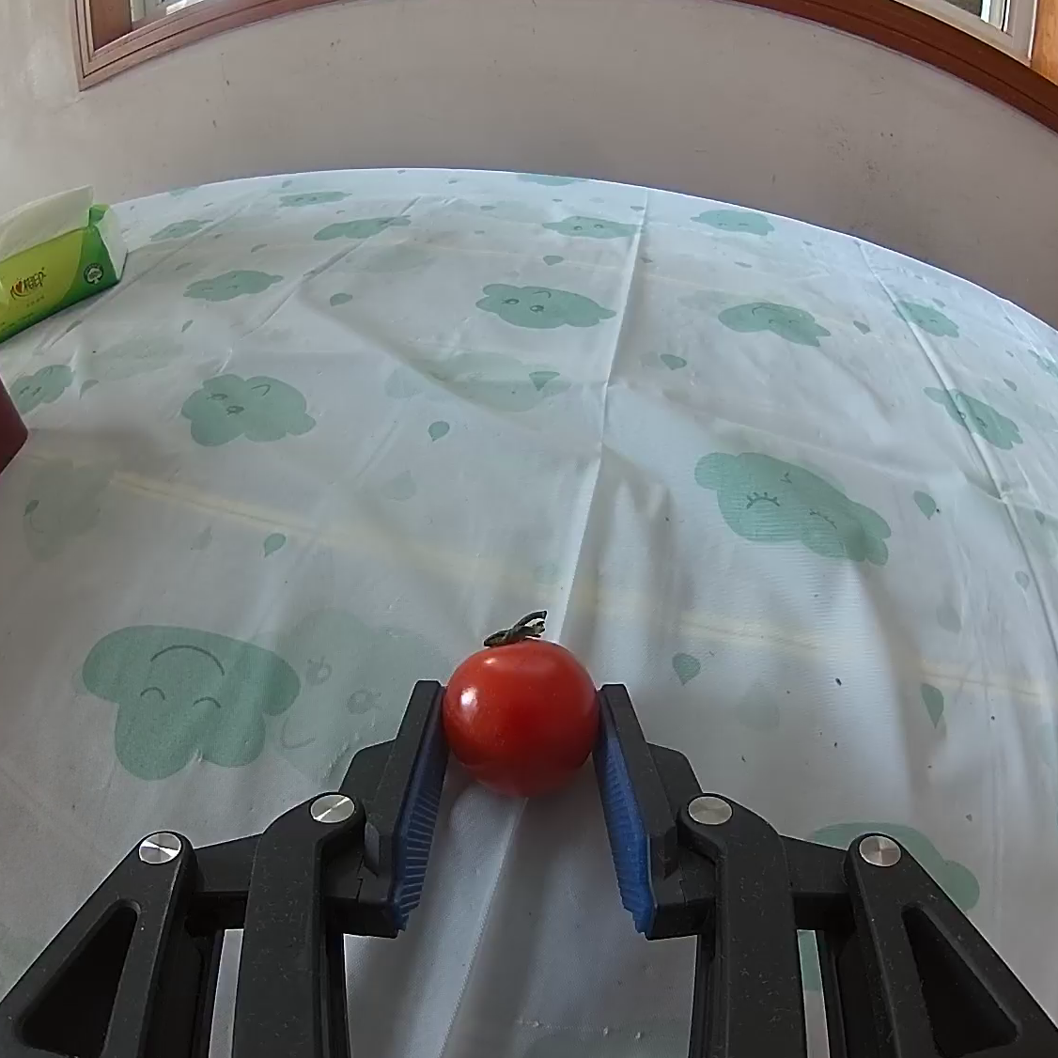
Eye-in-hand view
required jaw opening for the red tomato	3 cm
the cloud-print cloth or the red tomato farther away	The cloud-print cloth
